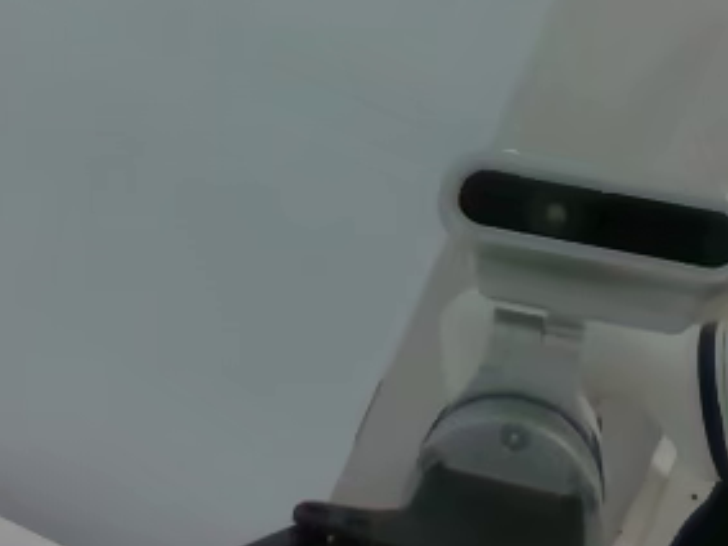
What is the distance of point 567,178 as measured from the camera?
566 mm

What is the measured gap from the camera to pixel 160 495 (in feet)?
2.854

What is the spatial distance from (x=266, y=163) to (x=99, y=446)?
0.182m

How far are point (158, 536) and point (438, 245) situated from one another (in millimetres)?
222

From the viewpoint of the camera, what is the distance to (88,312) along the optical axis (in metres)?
0.862

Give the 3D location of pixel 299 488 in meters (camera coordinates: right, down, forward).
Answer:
(-0.036, 0.118, 0.872)

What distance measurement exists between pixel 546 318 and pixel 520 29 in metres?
0.288

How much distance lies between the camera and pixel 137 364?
34.04 inches

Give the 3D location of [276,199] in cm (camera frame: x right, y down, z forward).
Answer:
(-4.8, -4.0, 85.4)

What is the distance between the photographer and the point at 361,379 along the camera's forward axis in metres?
0.869

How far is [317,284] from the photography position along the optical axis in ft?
2.825

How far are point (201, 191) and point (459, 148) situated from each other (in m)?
0.142

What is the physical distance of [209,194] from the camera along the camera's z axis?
0.854 metres

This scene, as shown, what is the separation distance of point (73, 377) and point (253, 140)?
16.5cm

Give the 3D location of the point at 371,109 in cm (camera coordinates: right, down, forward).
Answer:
(0.4, -8.9, 84.8)

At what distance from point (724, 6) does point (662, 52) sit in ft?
0.272

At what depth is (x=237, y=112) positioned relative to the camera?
848 mm

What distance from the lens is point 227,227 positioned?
85.7cm
